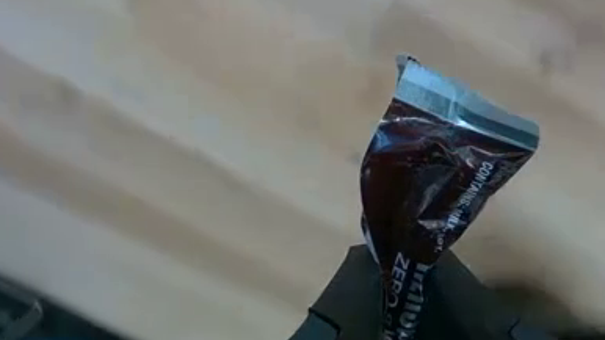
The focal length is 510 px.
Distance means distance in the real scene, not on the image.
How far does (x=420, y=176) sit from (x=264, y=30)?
23.0 centimetres

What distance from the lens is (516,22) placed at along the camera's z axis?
27.4 centimetres

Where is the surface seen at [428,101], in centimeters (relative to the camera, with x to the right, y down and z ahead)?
(2.1, -1.1, 8.2)

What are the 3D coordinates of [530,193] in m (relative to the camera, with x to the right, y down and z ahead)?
(0.139, 0.014, 0.297)

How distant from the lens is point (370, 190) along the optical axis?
88 millimetres

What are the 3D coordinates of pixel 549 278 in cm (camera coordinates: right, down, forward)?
(15.8, 6.9, 30.8)

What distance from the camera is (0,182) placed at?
34.5 centimetres

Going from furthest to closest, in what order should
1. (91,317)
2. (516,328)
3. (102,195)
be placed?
(91,317) → (102,195) → (516,328)

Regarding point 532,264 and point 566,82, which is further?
point 532,264

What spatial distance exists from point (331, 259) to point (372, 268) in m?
0.237

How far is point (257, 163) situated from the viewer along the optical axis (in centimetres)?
31.7

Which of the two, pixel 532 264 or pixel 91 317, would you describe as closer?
pixel 532 264

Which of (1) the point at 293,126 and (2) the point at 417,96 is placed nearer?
(2) the point at 417,96

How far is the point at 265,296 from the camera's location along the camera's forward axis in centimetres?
33.9

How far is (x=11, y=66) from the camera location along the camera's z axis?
0.324 metres

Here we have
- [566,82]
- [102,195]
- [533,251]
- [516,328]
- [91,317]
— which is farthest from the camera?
[91,317]

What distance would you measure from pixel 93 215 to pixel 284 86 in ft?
0.490

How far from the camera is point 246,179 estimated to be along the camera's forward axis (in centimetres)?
32.1

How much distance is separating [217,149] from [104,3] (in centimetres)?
10.1

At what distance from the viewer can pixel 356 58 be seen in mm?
293

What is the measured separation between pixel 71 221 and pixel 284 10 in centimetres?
19.1

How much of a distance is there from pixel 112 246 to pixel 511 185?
0.842ft

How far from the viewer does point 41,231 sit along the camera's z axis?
349mm
